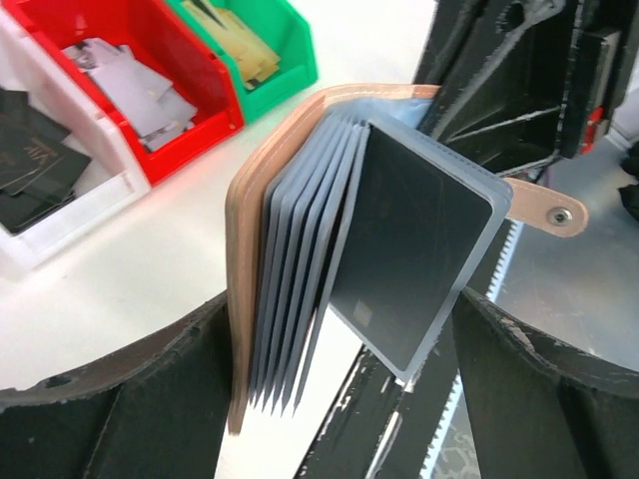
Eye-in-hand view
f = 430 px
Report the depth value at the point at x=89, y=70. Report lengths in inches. 17 in.
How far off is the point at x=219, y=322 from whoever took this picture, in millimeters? 120 mm.
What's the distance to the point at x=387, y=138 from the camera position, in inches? 5 in.
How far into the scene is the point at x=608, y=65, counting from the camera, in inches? 6 in.
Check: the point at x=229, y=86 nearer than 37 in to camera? Yes.
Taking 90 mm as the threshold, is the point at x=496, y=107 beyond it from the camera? Yes.
